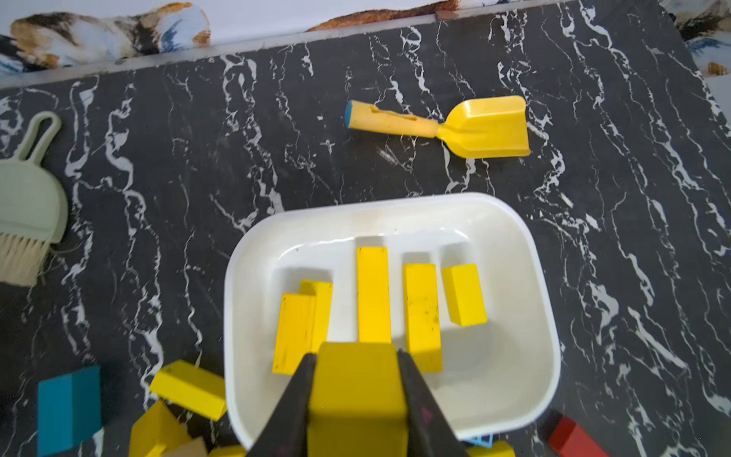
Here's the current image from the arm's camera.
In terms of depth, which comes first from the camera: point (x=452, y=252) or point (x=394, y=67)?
point (x=452, y=252)
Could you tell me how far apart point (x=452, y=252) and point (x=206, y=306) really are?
about 246 mm
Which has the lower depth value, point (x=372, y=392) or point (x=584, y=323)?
point (x=372, y=392)
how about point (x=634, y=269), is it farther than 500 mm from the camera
no
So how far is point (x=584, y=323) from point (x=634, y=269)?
about 84 mm
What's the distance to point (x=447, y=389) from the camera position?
about 233 mm
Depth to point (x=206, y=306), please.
about 243 mm
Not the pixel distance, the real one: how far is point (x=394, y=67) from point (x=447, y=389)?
about 326 mm
